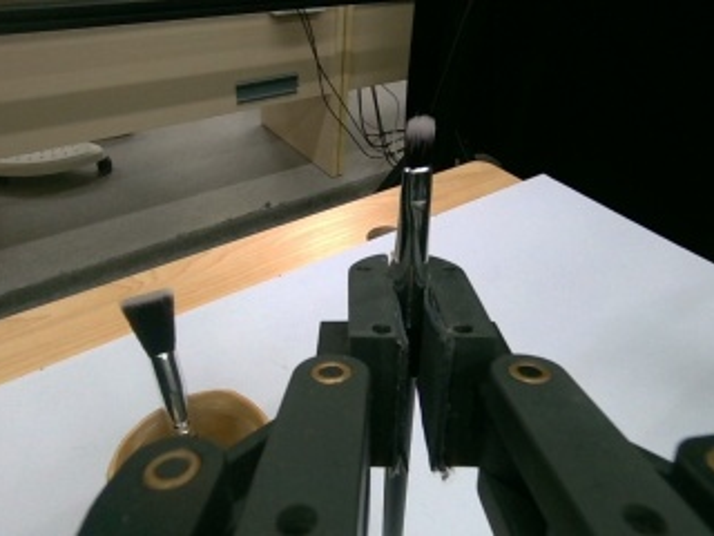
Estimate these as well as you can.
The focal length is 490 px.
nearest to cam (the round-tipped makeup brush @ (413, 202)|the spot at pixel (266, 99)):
round-tipped makeup brush @ (413, 202)
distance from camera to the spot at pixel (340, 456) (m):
0.05
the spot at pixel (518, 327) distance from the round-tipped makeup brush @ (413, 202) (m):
0.36
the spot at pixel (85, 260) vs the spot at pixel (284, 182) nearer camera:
spot at pixel (85, 260)
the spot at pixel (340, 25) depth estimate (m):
1.53
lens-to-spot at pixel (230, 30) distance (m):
1.33
